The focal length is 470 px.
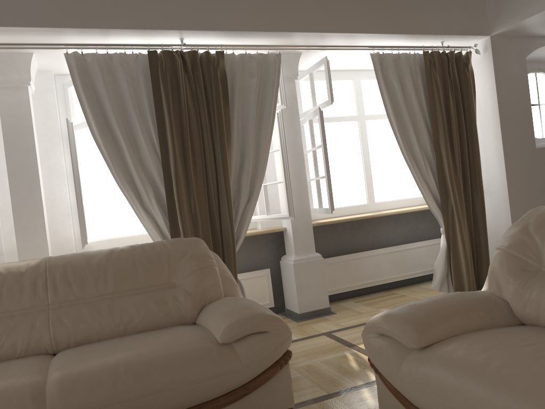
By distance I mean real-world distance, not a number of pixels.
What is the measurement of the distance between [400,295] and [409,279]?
48cm

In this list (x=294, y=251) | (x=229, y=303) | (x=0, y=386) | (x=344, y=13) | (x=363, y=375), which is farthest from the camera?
(x=294, y=251)

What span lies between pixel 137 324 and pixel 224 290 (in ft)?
1.74

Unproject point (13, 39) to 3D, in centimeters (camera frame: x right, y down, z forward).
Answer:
(-169, -108, 307)

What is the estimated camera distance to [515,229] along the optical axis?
2.02 meters

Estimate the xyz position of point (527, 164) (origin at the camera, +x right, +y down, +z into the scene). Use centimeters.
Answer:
(238, -38, 441)

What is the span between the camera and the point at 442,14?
13.5 ft

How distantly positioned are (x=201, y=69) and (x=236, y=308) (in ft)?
6.34

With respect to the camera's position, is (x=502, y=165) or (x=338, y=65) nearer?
(x=502, y=165)

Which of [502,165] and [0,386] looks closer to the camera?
[0,386]

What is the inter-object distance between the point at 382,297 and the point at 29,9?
3.68 m

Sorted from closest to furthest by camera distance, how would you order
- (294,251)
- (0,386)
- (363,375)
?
1. (0,386)
2. (363,375)
3. (294,251)

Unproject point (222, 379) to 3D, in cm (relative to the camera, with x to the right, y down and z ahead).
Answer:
(-22, 76, 205)

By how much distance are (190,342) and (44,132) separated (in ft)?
8.16

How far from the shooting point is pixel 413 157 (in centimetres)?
421

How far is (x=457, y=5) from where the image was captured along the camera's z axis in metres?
4.16

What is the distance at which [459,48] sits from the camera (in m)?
4.30

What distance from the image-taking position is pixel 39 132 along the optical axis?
374 cm

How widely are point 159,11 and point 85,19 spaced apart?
482mm

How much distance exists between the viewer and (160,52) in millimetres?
3341

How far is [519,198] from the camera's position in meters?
4.35

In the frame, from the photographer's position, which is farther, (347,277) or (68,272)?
(347,277)

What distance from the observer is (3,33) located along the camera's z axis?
2965mm
